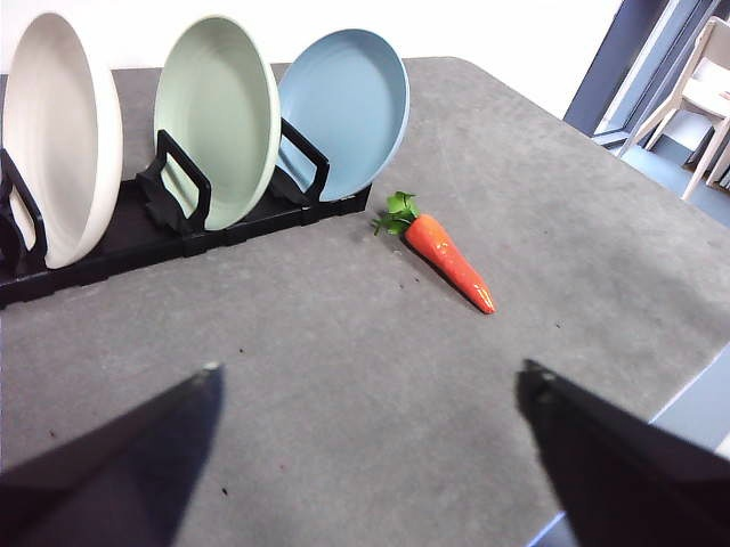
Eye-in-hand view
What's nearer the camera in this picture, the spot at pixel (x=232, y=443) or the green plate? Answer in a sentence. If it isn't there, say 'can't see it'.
Out of the spot at pixel (x=232, y=443) and the green plate, closest to the camera is the spot at pixel (x=232, y=443).
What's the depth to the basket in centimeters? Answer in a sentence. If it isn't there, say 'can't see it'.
can't see it
